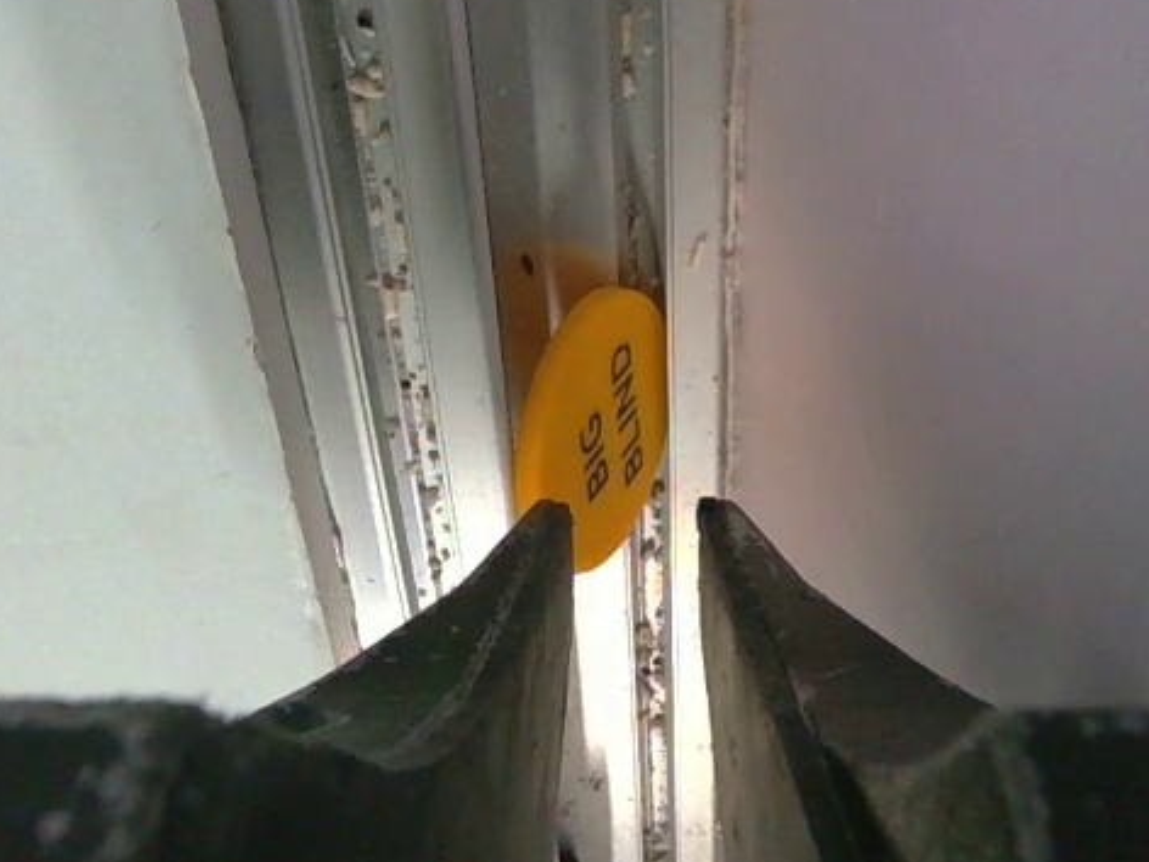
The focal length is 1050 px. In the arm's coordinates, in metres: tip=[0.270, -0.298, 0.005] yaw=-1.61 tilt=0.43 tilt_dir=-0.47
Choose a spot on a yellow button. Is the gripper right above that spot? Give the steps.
Yellow button: pixel (587, 446)
Going straight down, the gripper lands at: (608, 440)
Error right in the picture ~ -0.004 m
Error up in the picture ~ 0.000 m
Picture right, in the arm's axes = (cos(yaw), sin(yaw)) = (cos(-1.61), sin(-1.61)) = (-0.039, -0.999)
Picture up, in the arm's axes = (-sin(yaw), cos(yaw)) = (0.999, -0.039)
Move = error right * picture right + error up * picture up = -0.004 * (-0.039, -0.999) + 0.000 * (0.999, -0.039) = (0.000, 0.004) m
Goal = tip + move = (0.270, -0.298) + (0.000, 0.004) = (0.270, -0.294) m
Distance to move = sqrt(0.000**2 + 0.004**2) = 0.004 m
Lined up (within 0.02 m)? 0.004 < 0.02, so yes
